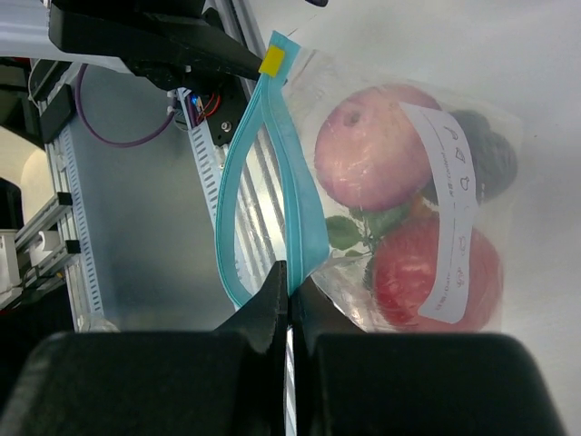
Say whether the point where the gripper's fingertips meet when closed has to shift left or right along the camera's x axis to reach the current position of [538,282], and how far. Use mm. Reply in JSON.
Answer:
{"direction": "right", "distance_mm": 208}

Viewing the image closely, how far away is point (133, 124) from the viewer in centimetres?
62.2

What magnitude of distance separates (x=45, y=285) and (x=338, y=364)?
0.983 metres

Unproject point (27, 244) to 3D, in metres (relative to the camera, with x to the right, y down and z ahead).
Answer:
(-0.635, 0.054, 0.837)

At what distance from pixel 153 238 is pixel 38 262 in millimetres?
407

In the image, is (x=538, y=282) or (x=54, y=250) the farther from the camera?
(x=54, y=250)

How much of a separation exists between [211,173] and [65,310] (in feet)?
1.779

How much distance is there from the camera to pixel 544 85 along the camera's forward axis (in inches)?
11.70

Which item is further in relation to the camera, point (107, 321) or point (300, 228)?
point (107, 321)

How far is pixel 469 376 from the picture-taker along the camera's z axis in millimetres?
32

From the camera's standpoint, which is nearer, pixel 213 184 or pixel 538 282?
pixel 538 282

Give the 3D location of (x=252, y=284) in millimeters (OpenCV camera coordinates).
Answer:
(-54, 82, 465)

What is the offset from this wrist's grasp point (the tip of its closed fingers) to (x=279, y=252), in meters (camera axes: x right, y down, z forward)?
(-0.017, 0.018, 0.297)

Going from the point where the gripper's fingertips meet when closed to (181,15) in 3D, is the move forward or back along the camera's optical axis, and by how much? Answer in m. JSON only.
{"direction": "forward", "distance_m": 0.079}

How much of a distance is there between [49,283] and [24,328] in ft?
0.581

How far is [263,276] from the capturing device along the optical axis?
1.490ft

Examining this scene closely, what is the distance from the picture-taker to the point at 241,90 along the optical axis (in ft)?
1.557

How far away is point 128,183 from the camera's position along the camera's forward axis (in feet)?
2.058

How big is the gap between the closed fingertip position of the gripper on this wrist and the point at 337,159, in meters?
0.081

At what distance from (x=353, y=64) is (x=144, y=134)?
0.387m

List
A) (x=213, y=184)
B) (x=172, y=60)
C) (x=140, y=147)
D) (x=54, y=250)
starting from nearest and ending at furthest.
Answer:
1. (x=172, y=60)
2. (x=213, y=184)
3. (x=140, y=147)
4. (x=54, y=250)

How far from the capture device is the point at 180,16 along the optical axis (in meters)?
0.227

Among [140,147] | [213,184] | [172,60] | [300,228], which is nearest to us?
[300,228]

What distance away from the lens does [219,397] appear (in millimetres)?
31

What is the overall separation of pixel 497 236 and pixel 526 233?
0.022 metres

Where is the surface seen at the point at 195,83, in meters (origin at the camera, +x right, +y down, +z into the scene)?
(-0.129, -0.182, 0.463)

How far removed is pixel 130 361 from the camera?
0.033 metres
